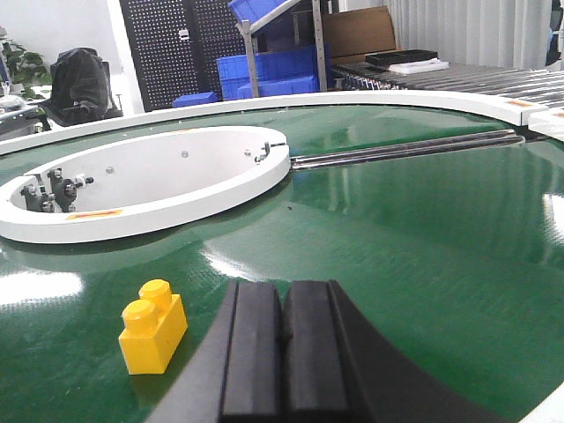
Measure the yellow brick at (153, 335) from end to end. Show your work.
Physical size ≈ 7.8 cm
Endpoints: (153, 279), (153, 374)
Apparent size = 374 - 279 = 95 px
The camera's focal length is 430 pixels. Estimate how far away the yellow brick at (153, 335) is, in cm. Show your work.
Depth = focal length × physical size / apparent size = 430 × 7.8 / 95 = 35.3 cm
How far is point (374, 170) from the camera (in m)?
0.802
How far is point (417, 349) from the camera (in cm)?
35.1
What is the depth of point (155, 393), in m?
0.342
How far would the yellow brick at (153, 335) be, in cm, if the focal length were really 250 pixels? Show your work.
Depth = focal length × physical size / apparent size = 250 × 7.8 / 95 = 20.5 cm
